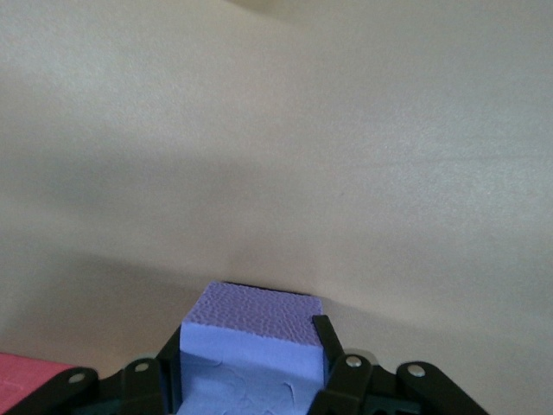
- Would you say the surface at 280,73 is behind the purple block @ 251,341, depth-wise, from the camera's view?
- Yes
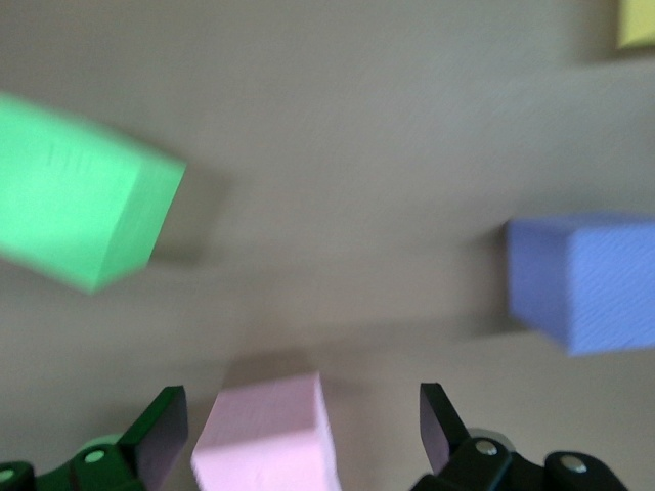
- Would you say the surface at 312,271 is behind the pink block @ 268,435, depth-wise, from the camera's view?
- Yes
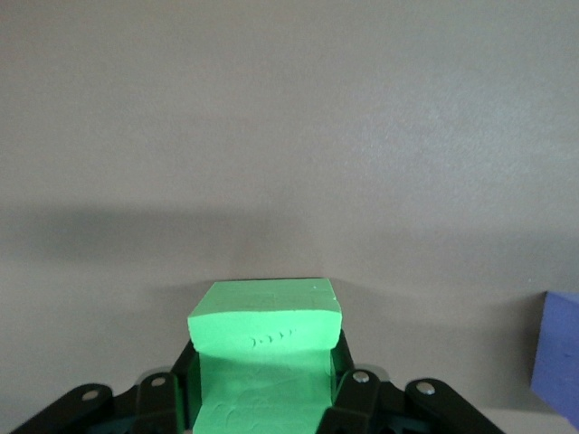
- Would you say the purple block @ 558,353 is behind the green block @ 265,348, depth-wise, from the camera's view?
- Yes
